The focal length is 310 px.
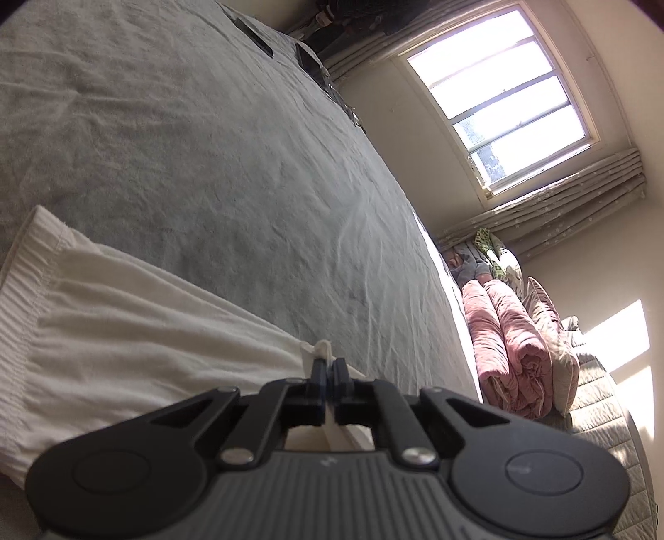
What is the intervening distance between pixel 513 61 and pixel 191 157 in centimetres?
273.6

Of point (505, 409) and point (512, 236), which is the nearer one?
point (505, 409)

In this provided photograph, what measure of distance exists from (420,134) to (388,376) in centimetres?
220.3

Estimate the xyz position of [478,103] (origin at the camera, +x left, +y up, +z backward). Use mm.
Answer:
(-1192, 1496, -1901)

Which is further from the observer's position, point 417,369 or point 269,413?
point 417,369

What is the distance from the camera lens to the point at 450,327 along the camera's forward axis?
909 mm

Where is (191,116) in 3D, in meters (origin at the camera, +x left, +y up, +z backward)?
(0.137, 0.180, -0.258)

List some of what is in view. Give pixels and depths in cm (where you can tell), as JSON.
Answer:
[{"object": "grey bed", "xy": [207, 165], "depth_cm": 25.3}, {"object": "cream garment", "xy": [124, 353], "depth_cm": 12.4}, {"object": "ribbed elastic band", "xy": [25, 290]}]

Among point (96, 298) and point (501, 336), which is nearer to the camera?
point (96, 298)

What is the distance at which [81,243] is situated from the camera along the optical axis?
0.11 meters

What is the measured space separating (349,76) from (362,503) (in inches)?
93.81

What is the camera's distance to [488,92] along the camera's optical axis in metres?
1.83

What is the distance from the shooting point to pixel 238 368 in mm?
185

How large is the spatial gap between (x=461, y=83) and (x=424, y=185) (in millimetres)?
943

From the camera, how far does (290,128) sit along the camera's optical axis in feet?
1.59

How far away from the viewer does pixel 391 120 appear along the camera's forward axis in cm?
203.1

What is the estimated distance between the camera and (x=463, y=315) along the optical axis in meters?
1.28

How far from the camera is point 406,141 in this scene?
2.09 meters
